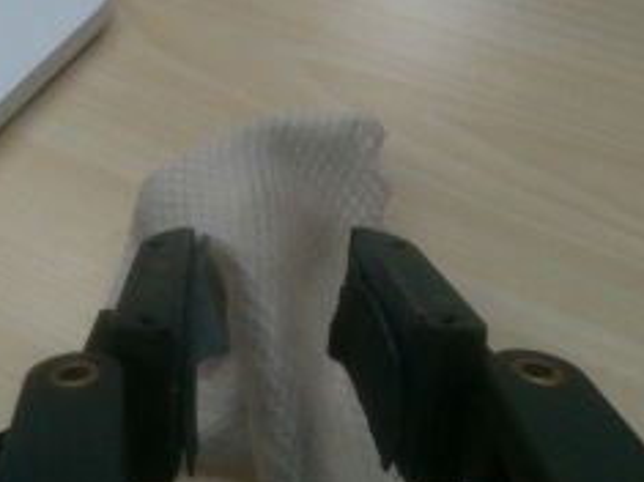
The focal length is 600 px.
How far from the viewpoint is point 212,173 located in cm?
12.3

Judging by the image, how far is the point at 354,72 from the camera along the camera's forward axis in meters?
0.20

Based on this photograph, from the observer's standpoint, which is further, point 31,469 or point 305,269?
point 305,269

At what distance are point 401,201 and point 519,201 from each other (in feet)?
0.11

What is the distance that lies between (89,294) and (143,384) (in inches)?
3.61

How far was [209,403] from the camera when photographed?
11.2cm

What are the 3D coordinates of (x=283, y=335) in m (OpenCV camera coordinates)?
(-0.006, 0.015, 0.096)

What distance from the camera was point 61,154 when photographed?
6.74 inches

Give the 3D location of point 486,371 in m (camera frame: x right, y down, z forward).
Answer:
(0.018, 0.015, 0.073)

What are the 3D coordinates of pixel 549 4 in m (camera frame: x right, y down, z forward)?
(0.079, -0.085, 0.228)

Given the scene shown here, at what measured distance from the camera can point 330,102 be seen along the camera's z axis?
0.634 feet

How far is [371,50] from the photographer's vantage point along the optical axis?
20.7 centimetres

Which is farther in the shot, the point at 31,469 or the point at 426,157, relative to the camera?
the point at 426,157

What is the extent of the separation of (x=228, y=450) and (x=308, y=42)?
0.14 meters

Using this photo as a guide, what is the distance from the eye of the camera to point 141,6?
0.21m

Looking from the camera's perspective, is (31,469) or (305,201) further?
(305,201)

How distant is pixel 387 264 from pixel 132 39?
0.15 metres

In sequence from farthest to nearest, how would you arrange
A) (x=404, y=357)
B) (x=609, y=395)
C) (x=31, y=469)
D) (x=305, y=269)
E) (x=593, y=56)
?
(x=593, y=56)
(x=609, y=395)
(x=305, y=269)
(x=404, y=357)
(x=31, y=469)

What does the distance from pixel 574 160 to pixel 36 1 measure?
0.577ft

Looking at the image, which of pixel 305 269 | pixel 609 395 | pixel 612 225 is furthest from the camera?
pixel 612 225

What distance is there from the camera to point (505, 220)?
0.586 ft

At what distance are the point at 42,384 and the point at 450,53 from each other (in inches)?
7.22

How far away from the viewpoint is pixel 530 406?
0.216 ft
